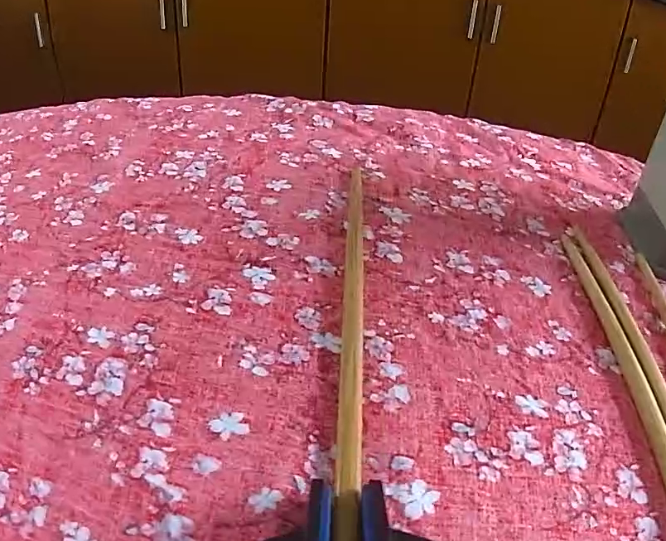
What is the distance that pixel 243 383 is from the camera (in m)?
0.153

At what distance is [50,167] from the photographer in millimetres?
262

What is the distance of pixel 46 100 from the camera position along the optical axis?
4.311 ft

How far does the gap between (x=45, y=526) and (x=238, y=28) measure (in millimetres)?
1306

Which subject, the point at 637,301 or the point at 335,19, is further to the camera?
the point at 335,19

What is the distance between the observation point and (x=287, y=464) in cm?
13.2

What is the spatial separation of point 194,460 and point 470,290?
0.395ft

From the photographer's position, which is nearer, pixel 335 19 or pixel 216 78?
pixel 335 19

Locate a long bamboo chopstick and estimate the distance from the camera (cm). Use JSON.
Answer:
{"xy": [350, 323], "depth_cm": 16.9}

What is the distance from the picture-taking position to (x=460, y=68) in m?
1.244

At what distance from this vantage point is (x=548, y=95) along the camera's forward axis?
1.260m

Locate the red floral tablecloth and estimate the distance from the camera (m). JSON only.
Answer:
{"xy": [56, 348], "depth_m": 0.160}

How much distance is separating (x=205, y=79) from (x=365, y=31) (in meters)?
0.438

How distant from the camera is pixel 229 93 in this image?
4.337ft

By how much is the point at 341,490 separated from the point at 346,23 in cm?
126.9

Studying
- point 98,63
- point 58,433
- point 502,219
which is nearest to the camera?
point 58,433

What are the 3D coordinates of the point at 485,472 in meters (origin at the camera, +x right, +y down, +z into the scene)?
(0.044, 0.056, 0.132)

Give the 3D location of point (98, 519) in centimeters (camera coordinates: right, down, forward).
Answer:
(-6.4, 6.4, 11.4)

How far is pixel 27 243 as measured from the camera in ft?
0.680
